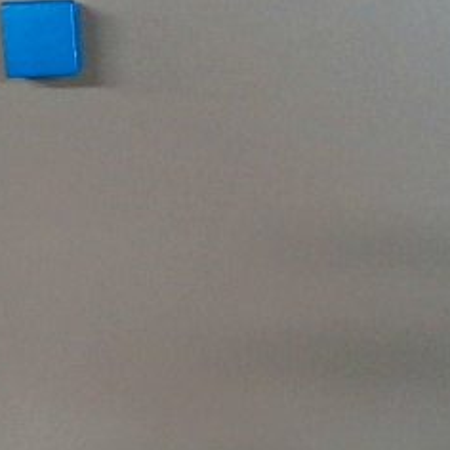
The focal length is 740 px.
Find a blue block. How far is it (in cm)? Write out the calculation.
Position in the image: (40, 31)
Opposite edges: (40, 1), (43, 78)
Size in the image = √((43 - 40)² + (78 - 1)²) = 77 px
Actual size ≈ 5.0 cm
Depth = focal length × actual size / size in the image = 740 × 5.0 / 77 = 48.1 cm
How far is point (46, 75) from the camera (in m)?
0.510
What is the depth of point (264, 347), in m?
0.620
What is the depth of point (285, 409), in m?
0.638
